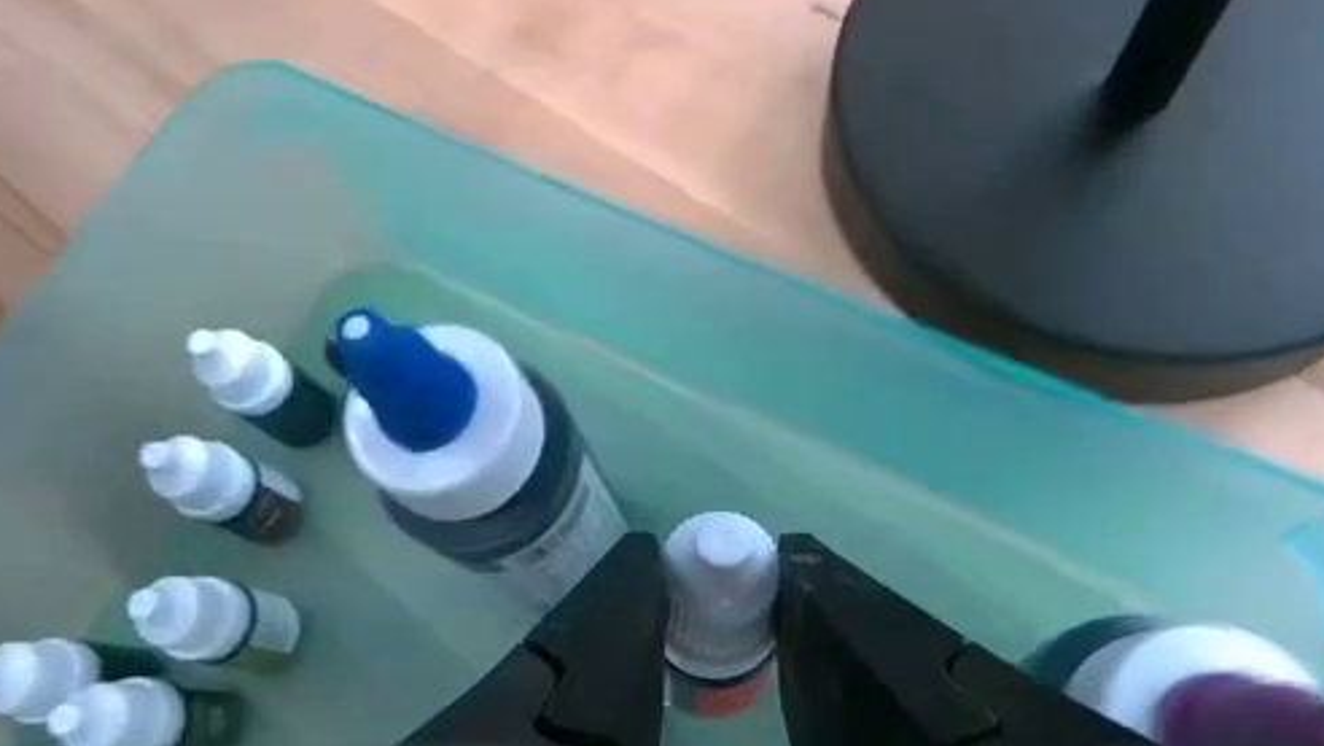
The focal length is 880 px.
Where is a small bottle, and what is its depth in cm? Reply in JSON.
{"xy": [224, 491], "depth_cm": 19.6}
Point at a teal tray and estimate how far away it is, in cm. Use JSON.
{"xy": [1037, 507], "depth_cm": 20.4}
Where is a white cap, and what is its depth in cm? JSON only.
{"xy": [719, 548], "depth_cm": 9.8}
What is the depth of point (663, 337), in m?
0.231
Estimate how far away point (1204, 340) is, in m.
0.187
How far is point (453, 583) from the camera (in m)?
0.215
